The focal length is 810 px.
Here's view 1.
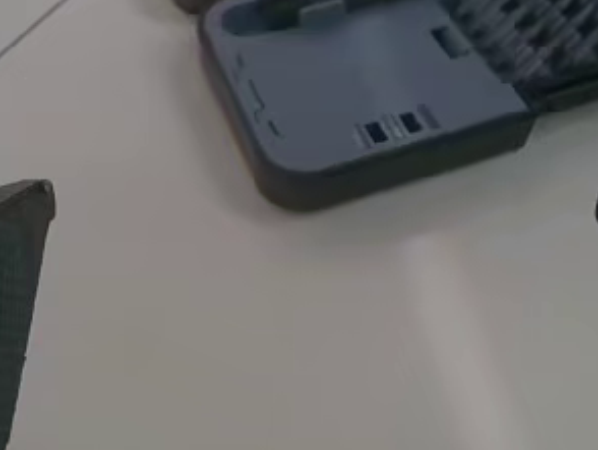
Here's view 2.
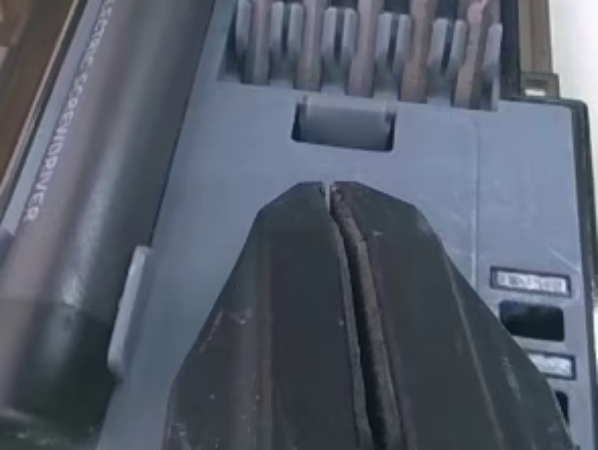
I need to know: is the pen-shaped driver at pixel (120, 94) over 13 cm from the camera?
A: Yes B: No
B
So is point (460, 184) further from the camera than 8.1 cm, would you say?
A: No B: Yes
B
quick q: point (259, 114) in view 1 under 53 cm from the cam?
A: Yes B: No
A
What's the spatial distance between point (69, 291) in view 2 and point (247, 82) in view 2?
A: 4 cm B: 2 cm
A
